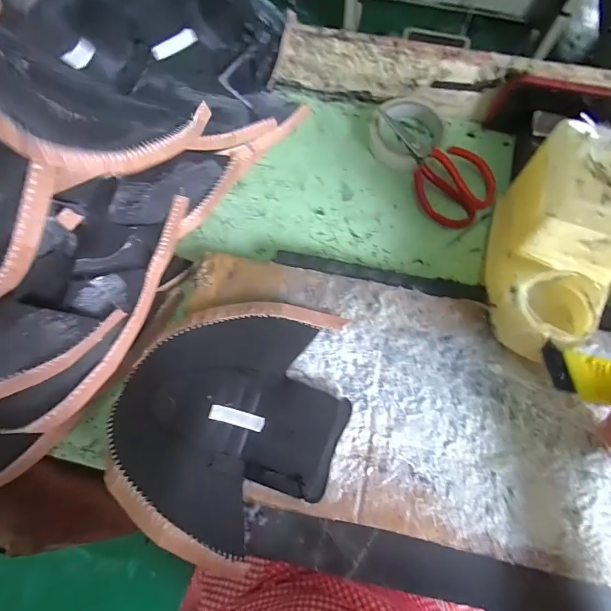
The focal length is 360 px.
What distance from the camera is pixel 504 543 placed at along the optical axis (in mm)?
317

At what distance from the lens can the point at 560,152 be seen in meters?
0.333

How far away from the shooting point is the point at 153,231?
1.339 feet

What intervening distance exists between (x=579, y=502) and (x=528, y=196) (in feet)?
0.951

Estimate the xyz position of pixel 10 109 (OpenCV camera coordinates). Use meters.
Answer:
(-0.205, -0.136, 0.249)

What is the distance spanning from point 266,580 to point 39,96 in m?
0.504

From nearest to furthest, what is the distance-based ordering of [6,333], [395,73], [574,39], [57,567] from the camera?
1. [6,333]
2. [395,73]
3. [57,567]
4. [574,39]

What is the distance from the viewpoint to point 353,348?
14.41 inches

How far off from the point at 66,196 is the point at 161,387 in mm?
208

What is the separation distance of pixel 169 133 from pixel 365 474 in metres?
0.380

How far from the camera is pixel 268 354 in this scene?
354 mm

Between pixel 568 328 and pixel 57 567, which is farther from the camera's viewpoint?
pixel 57 567

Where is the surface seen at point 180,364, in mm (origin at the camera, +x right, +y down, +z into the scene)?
(-119, 57, 343)

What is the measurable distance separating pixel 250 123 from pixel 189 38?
0.341 feet

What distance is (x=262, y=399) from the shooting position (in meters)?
0.343

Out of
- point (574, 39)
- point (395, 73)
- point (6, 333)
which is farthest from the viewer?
point (574, 39)

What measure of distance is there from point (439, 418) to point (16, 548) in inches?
17.41

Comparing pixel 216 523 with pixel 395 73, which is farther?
pixel 395 73

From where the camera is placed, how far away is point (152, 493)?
11.48 inches

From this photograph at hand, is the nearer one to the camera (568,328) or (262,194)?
(568,328)

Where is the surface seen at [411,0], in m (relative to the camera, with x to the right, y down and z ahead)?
(0.412, -1.188, 1.399)

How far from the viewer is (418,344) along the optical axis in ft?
1.199

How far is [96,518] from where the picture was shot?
37.3cm
